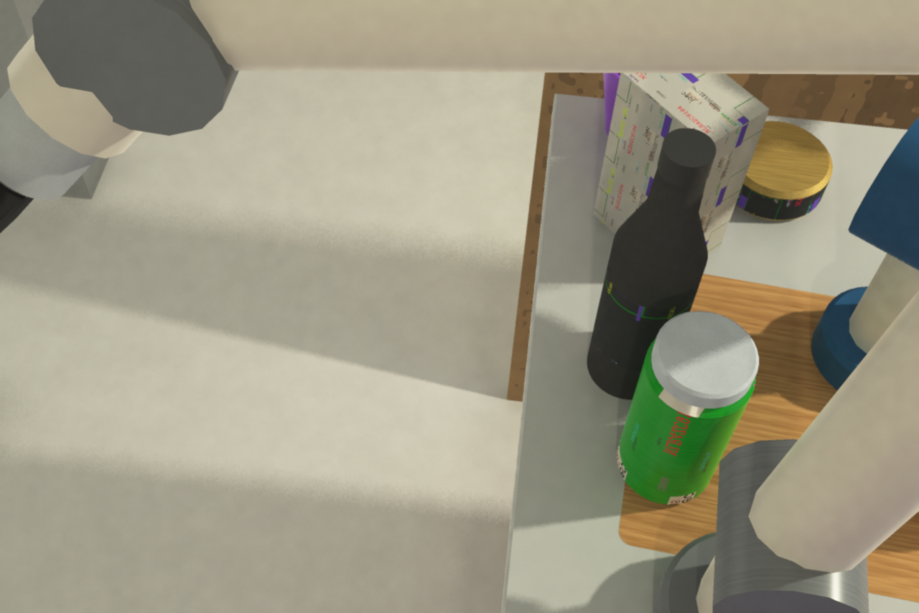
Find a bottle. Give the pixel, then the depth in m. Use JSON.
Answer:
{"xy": [652, 264], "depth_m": 0.657}

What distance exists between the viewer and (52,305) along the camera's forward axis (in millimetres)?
1884

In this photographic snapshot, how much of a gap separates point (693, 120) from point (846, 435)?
32.4 cm

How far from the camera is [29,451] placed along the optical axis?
67.79 inches

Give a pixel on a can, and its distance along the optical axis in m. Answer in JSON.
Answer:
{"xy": [785, 174], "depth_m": 0.859}

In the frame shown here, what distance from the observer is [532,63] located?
1.176ft

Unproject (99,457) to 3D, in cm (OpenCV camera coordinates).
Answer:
(-57.3, 24.0, 171.9)

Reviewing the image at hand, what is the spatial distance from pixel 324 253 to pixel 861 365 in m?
1.573

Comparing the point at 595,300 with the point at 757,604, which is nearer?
the point at 757,604

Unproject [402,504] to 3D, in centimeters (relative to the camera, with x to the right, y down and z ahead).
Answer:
(-8.9, 30.9, 168.5)

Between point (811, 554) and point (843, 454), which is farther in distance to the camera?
point (811, 554)

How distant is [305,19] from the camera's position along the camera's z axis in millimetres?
383

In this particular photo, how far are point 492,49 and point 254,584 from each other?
1380mm

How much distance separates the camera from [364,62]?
15.36 inches

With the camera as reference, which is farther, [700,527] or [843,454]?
[700,527]

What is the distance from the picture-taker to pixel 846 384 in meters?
0.463

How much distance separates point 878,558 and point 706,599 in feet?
0.503

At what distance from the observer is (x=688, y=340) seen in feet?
2.081

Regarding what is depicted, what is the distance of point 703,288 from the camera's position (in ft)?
2.744
